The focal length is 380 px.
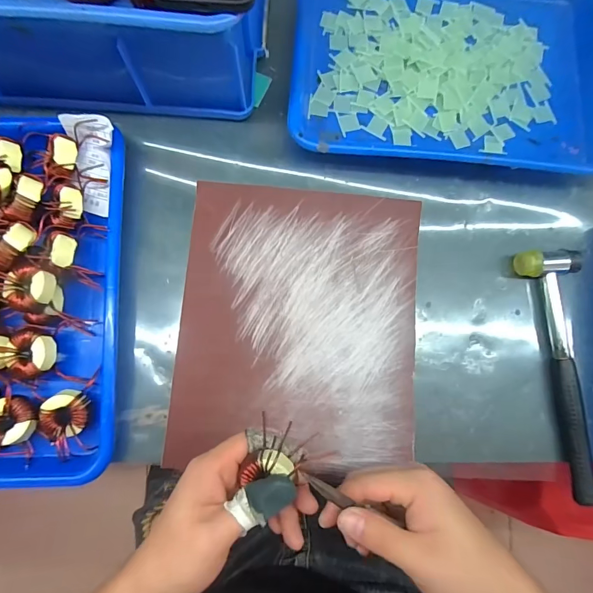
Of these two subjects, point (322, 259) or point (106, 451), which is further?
point (322, 259)

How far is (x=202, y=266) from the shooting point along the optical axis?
14.70 inches

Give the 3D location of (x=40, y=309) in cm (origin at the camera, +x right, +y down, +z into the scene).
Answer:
(-22.3, 1.2, 32.3)

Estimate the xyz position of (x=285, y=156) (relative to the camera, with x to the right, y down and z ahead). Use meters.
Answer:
(-0.012, -0.143, 0.391)

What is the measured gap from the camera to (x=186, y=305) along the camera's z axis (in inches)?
14.43

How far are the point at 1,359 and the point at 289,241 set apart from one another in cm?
27.6

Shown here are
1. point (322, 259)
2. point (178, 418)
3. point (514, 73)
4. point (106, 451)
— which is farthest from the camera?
point (514, 73)

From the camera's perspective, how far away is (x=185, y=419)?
34.8cm

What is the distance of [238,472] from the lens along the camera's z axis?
10.94 inches

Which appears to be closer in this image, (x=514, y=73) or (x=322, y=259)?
(x=322, y=259)

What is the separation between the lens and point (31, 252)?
34.1 centimetres

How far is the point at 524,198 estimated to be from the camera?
404 millimetres

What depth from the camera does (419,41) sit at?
41.4 centimetres

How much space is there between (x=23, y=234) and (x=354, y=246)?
302 millimetres

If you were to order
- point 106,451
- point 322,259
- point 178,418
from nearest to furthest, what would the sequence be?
1. point 106,451
2. point 178,418
3. point 322,259

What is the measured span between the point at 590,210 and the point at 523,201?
77 millimetres

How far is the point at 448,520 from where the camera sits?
0.255m

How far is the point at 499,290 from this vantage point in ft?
1.286

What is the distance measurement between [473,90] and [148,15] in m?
0.325

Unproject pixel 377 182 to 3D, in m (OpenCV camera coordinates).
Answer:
(0.083, -0.117, 0.394)

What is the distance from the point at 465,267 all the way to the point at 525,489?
48.1cm

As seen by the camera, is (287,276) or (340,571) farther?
(340,571)

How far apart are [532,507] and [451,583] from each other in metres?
0.517
